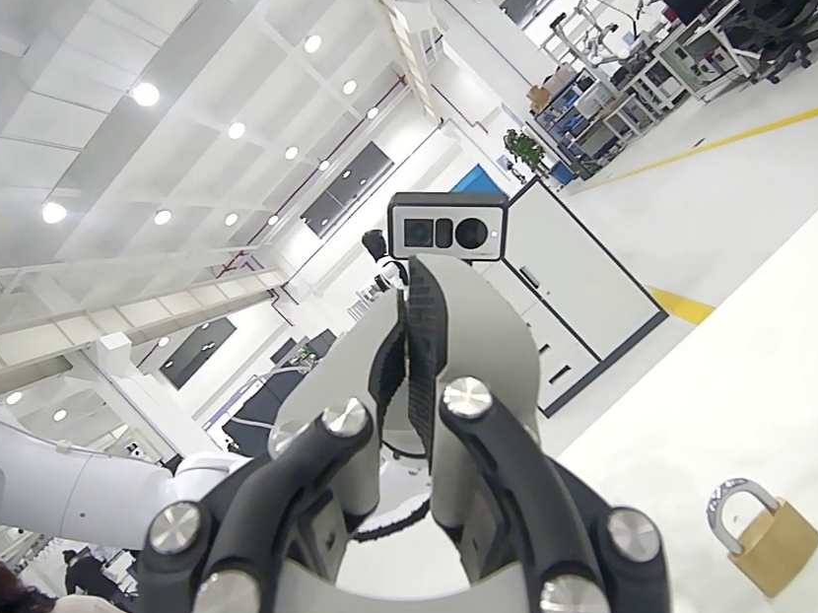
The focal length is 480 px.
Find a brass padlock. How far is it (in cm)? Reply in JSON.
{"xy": [777, 544], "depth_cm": 24.3}
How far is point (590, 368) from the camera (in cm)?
222.0
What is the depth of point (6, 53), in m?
2.59
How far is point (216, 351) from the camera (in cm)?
605.7
